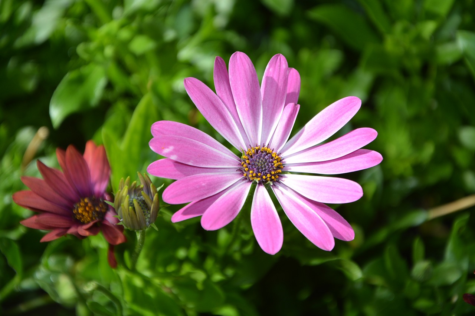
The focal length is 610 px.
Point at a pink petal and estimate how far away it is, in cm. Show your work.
Pixel: (340, 163)
Endpoints: (286, 170), (382, 158)
Span in pixels = √((382 - 286)² + (170 - 158)²) = 97 px
True span ≈ 2.7 cm
Depth = focal length × true span / span in pixels = 610 × 2.7 / 97 = 17.0 cm
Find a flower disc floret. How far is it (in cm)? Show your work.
Pixel: (261, 165)
Endpoints: (241, 158), (281, 170)
Span in pixels = √((281 - 241)² + (170 - 158)²) = 42 px
True span ≈ 1.3 cm
Depth = focal length × true span / span in pixels = 610 × 1.3 / 42 = 18.9 cm
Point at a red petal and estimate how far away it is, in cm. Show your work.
Pixel: (37, 203)
Endpoints: (12, 195), (71, 213)
Span in pixels = √((71 - 12)² + (213 - 195)²) = 62 px
True span ≈ 1.8 cm
Depth = focal length × true span / span in pixels = 610 × 1.8 / 62 = 17.7 cm
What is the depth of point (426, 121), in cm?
25.2
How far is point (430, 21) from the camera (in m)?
0.24
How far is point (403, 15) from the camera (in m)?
0.25
